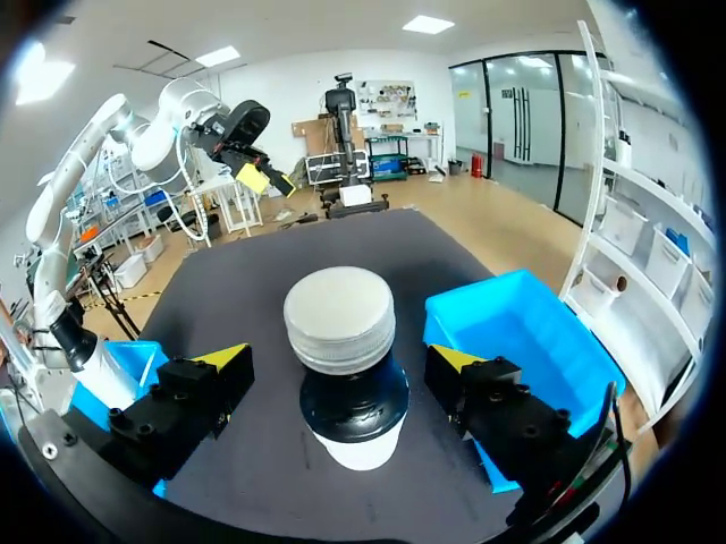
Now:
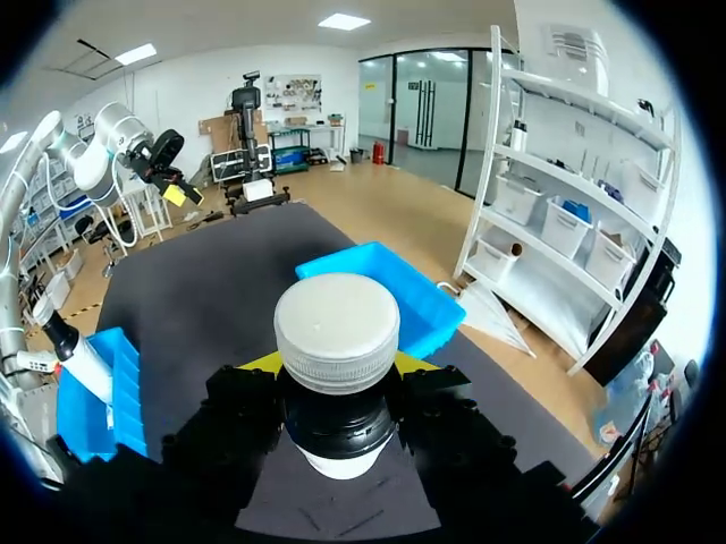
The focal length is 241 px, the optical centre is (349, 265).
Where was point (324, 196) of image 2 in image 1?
[424, 207]
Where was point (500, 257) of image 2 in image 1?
[604, 291]
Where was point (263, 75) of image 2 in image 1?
[355, 78]
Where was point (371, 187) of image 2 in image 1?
[471, 201]
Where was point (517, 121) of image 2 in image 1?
[622, 132]
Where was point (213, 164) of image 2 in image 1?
[309, 167]
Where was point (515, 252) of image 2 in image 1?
[620, 286]
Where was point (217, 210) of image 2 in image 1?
[311, 212]
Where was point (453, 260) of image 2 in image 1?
[557, 289]
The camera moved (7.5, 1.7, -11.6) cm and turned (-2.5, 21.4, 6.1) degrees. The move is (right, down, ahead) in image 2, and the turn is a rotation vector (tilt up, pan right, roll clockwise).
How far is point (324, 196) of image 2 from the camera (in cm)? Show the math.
Match in image 1: (424, 207)
Lens distortion: small
Without the rotation = (424, 207) rotated by (2.5, -21.4, -6.1) degrees = (325, 195)
Disparity in x = 325 - 324 = 1 px, too small to triangulate
Depth ≈ 291.9 cm
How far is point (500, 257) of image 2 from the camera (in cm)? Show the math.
Match in image 1: (604, 291)
Lens distortion: too large to triangulate
Depth ≈ 124.5 cm
